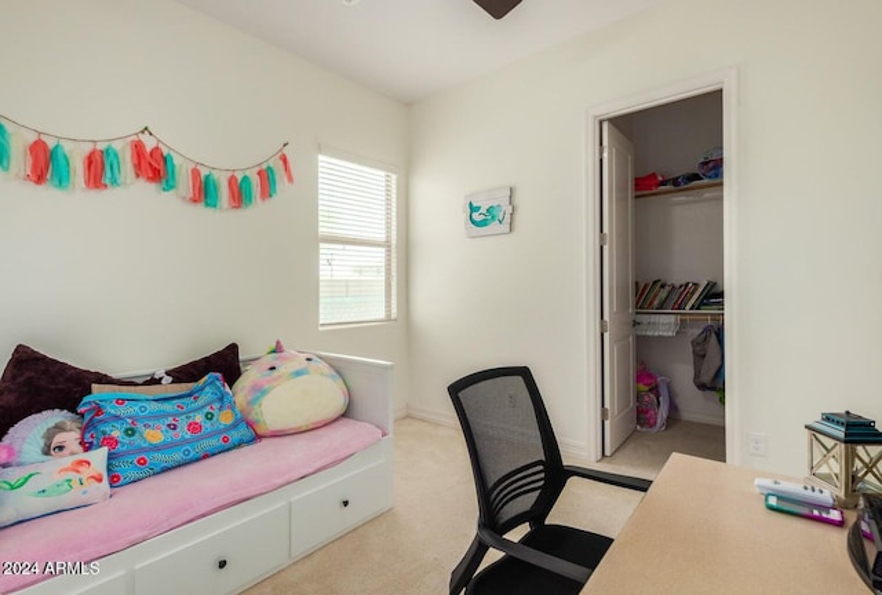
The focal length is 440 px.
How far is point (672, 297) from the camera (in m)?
3.555
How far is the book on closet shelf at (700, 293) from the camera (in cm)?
344.1
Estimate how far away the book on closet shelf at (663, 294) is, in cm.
360.3
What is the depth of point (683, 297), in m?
3.488
